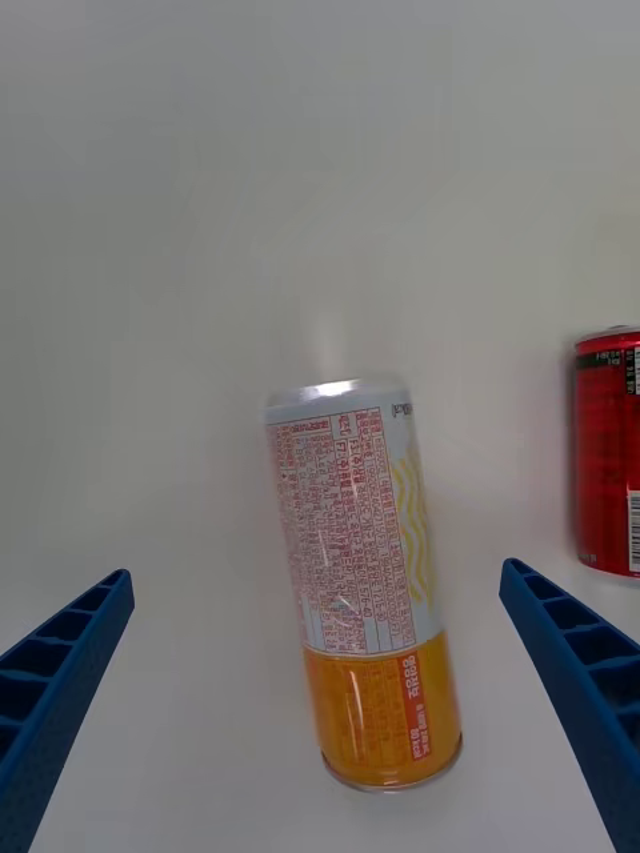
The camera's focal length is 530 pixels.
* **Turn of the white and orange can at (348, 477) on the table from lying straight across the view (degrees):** 81 degrees
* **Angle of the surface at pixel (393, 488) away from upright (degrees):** 79 degrees
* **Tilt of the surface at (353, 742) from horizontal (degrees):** 44 degrees
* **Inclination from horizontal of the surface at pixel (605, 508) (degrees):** 81 degrees
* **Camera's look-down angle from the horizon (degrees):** 74 degrees
